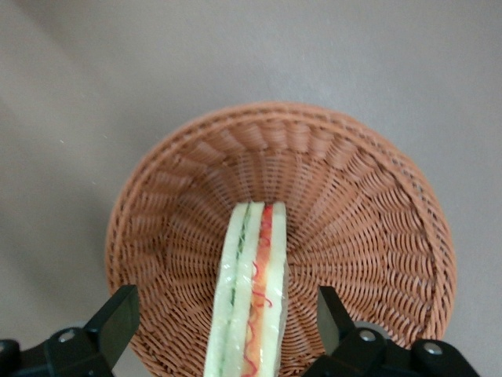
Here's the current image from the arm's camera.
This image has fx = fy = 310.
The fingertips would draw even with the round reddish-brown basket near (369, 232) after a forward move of 118 millimetres.
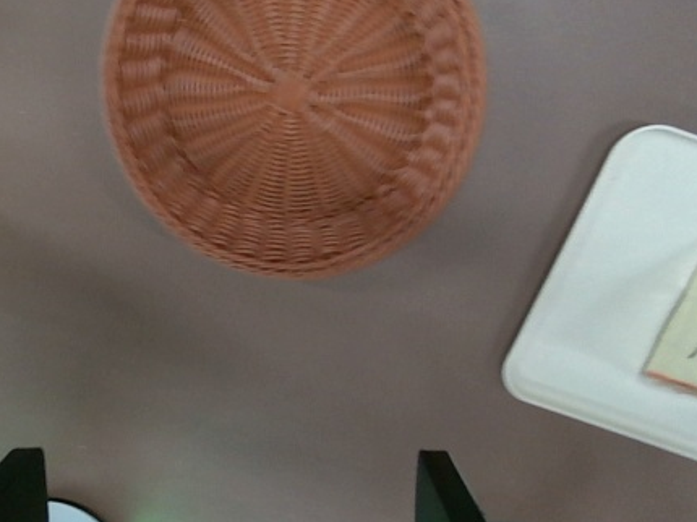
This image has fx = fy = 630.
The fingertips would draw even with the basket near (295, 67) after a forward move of 374 millimetres.
